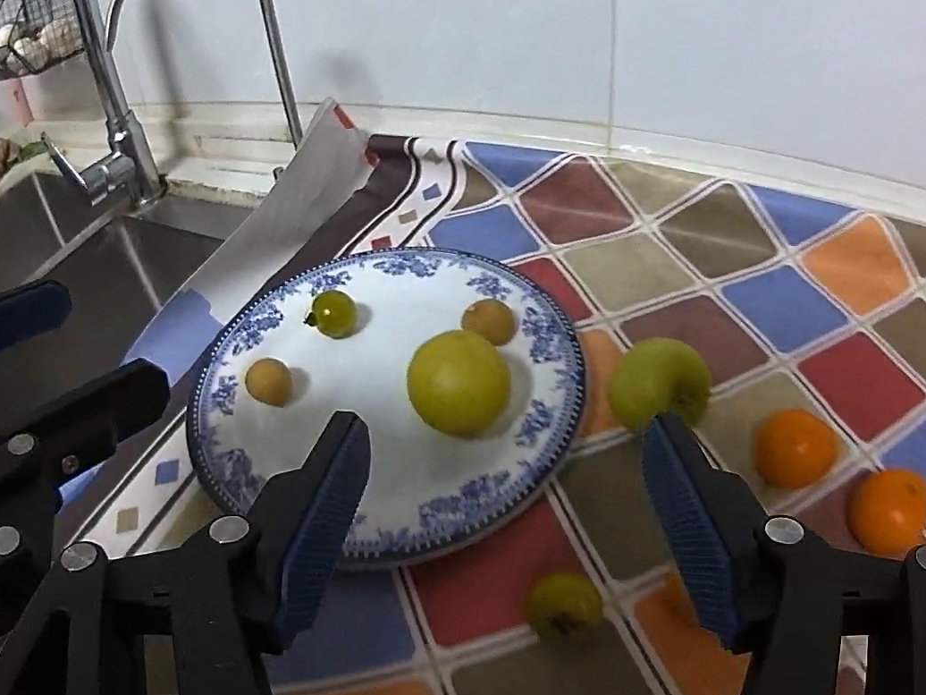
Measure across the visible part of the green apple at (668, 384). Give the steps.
True size ≈ 5.0 cm
Edge pixels: (606, 384), (711, 384)
Size in pixels = 711 − 606 = 105 px
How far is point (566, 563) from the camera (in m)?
0.211
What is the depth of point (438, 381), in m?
0.244
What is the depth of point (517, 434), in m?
0.257
